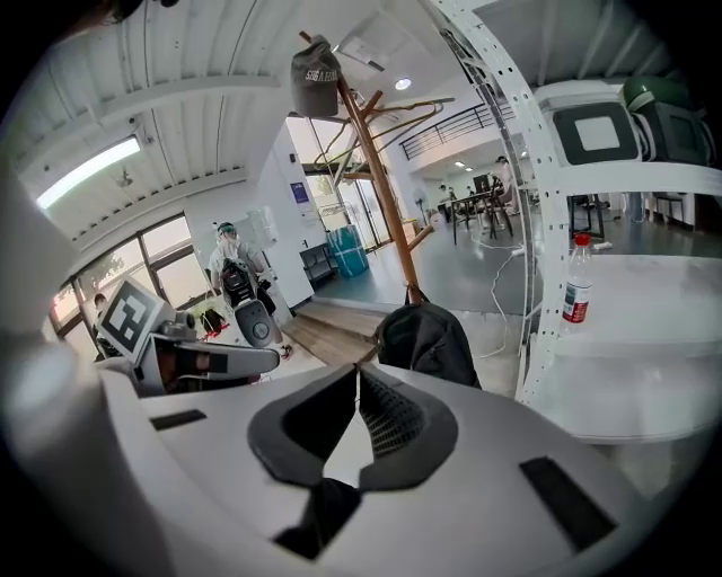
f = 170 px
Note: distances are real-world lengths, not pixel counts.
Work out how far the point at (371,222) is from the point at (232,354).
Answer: 5.12 metres
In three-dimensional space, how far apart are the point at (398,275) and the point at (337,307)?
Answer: 0.93 metres
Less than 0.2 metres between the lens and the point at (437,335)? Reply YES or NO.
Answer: NO
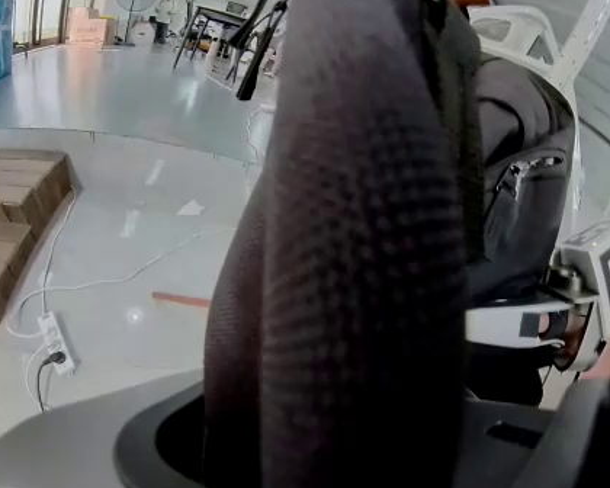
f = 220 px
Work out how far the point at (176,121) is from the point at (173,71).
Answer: 1.44 metres
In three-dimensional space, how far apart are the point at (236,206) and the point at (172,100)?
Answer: 0.85 metres
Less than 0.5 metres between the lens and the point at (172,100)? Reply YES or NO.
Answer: NO
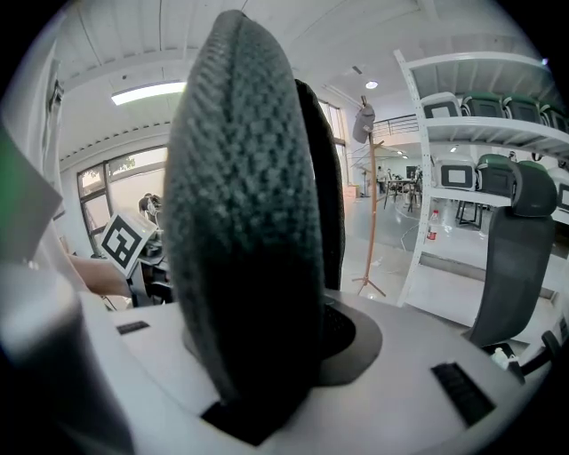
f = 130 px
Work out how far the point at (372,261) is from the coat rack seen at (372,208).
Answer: 1.06 metres
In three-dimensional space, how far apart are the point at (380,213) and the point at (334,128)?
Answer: 4.89 metres
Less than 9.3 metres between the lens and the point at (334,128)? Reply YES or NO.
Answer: YES
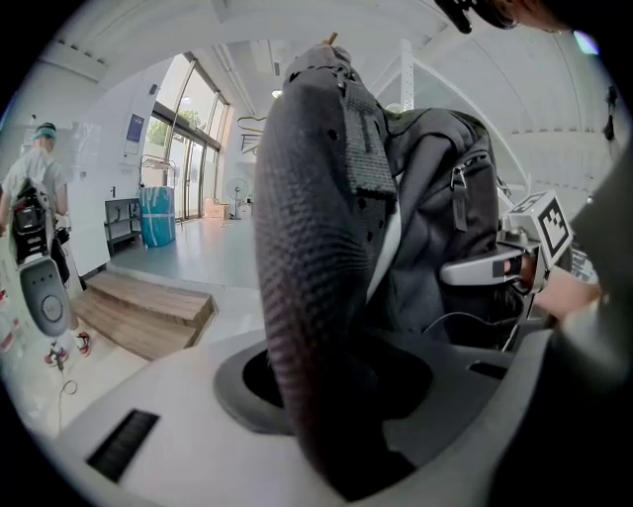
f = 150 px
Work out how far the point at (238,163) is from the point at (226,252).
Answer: 4.47 metres
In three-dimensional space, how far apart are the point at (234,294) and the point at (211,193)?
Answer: 5.05 metres
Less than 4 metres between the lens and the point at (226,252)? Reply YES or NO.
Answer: YES
